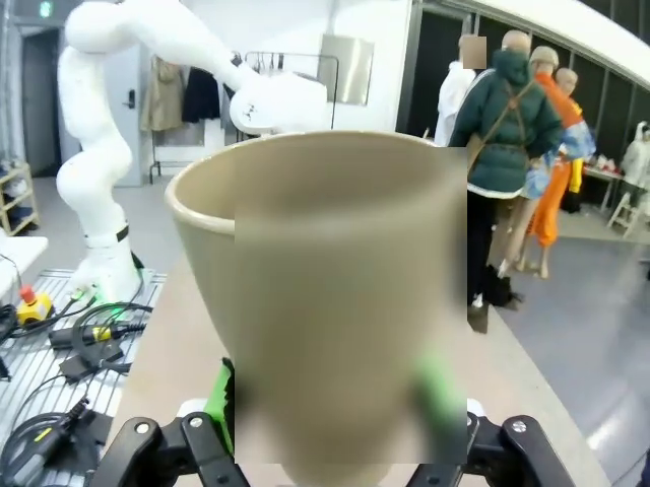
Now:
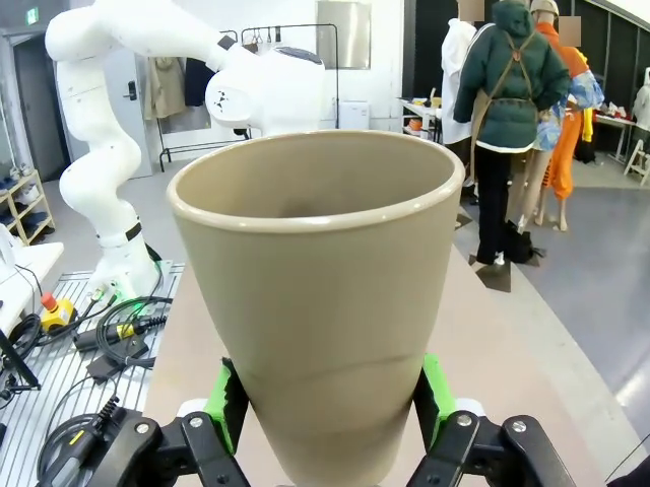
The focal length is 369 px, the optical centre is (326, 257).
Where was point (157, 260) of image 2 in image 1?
[140, 267]
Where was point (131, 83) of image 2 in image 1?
[132, 91]
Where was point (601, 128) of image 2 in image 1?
[589, 180]
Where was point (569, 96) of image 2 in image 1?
[560, 146]
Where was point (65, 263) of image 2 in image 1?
[47, 259]
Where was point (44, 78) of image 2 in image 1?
[47, 75]
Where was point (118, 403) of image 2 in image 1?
[88, 405]
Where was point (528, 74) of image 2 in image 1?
[523, 122]
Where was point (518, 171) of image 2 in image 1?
[503, 217]
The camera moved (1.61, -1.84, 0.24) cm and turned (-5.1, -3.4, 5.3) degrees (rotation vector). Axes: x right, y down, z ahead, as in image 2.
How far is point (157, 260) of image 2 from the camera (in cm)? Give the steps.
Match in image 1: (140, 267)
Lens distortion: too large to triangulate
Depth by eye ≈ 97.8 cm
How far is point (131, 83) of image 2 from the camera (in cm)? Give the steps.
Match in image 1: (132, 91)
Lens distortion: too large to triangulate
Depth by eye ≈ 304.4 cm
